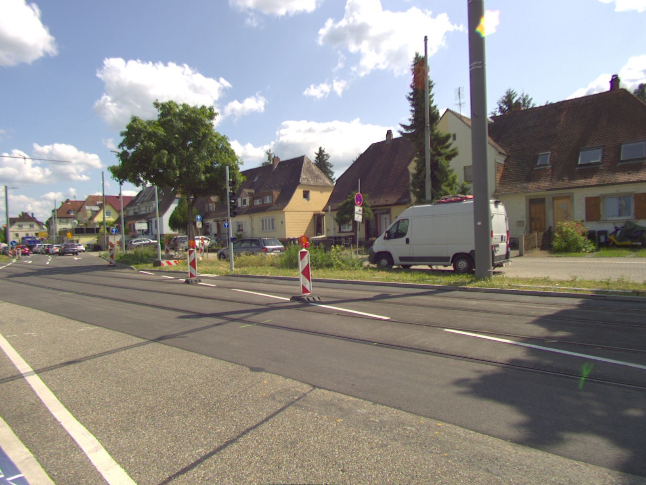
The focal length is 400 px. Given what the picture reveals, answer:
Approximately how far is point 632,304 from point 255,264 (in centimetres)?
1405

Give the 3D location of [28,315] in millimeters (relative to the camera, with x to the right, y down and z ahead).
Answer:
(-6783, 1620, 8925)

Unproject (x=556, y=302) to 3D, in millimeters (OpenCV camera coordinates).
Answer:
(4934, 1227, 8838)

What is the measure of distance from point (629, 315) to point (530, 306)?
63.1 inches

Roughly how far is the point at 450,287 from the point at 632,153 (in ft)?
76.6

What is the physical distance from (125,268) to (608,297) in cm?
2403

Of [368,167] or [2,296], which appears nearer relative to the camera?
[2,296]

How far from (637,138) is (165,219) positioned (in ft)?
182

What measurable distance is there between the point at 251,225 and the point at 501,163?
25676mm

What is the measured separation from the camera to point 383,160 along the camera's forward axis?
117 feet

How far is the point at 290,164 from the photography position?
4552cm

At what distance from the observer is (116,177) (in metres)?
26.0

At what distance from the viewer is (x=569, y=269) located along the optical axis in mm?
15128

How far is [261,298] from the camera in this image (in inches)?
430

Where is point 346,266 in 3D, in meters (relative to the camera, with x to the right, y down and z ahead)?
(0.93, 0.93, 16.35)

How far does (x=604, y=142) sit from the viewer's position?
24.6m

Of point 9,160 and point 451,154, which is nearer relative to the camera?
point 451,154

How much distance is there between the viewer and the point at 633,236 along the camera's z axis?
21014 mm

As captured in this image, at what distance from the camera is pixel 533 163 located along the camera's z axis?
2657cm

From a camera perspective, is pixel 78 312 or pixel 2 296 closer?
pixel 78 312

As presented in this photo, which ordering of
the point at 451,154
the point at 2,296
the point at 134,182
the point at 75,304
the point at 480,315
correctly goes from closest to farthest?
1. the point at 480,315
2. the point at 75,304
3. the point at 2,296
4. the point at 451,154
5. the point at 134,182

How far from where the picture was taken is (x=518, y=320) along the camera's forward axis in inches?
285

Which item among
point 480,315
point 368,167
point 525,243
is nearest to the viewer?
point 480,315
